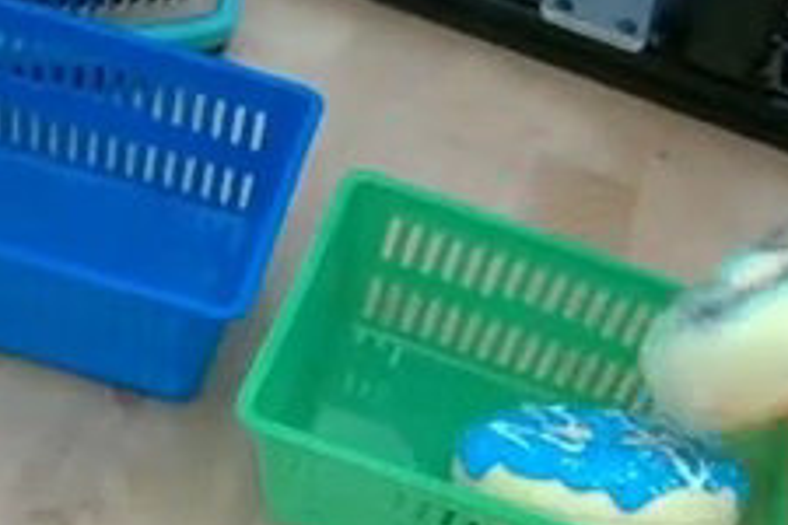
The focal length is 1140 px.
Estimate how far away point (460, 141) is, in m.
0.474
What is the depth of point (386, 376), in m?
0.381
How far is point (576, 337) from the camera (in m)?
0.376
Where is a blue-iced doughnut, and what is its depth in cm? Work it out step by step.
Pixel: (597, 474)
Opposite edges: (470, 427), (739, 517)
Size in pixels = √((739 − 470)² + (517 − 427)²) = 284 px
Physical size ≈ 7.7 cm
Depth = focal length × physical size / size in pixels = 1140 × 7.7 / 284 = 30.9 cm
